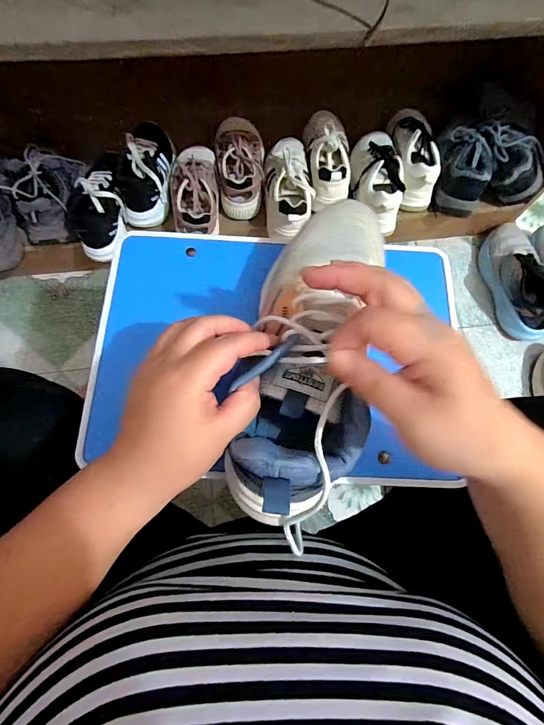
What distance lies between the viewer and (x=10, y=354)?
30.75 inches

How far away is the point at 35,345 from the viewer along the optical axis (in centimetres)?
79.3

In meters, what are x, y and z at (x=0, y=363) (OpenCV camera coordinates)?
(-0.592, 0.002, 0.776)

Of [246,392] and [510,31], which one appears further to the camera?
[510,31]

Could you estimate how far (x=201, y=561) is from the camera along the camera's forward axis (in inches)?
11.30

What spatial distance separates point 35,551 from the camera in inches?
8.51

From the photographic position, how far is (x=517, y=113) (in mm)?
729

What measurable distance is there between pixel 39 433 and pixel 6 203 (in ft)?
1.783

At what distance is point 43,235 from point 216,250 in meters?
0.532

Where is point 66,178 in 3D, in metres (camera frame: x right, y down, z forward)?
(-0.407, -0.365, 0.704)

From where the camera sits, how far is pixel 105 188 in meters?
0.681

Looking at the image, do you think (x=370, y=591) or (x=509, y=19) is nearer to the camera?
(x=370, y=591)

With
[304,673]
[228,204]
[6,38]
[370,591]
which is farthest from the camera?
[228,204]

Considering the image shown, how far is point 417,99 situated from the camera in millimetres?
812

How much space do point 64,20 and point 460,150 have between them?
0.715m

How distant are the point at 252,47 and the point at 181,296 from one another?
0.344 meters

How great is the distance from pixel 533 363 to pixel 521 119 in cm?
51.4

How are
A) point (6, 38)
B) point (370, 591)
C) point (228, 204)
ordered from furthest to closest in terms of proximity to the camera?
point (228, 204) > point (6, 38) > point (370, 591)

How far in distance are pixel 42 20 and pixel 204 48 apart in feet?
0.703

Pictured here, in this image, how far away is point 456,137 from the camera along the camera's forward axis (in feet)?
2.502

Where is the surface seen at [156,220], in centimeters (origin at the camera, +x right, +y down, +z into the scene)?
(-24.1, -29.6, 74.3)

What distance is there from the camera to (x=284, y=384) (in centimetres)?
25.0
